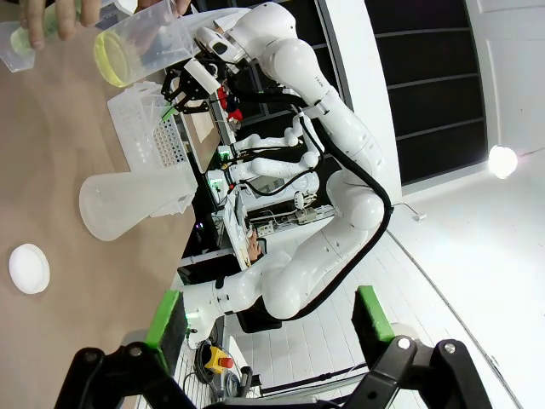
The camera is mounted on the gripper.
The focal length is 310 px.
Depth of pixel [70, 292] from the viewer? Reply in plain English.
Pixel [70, 292] sits about 0.31m away.
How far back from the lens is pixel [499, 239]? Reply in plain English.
Estimated at 3.34m.
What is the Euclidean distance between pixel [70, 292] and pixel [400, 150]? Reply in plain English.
My estimate is 5.19m.
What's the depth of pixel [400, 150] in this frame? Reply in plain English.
Roughly 4.78m.
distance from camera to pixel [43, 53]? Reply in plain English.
I'd say 0.33m.
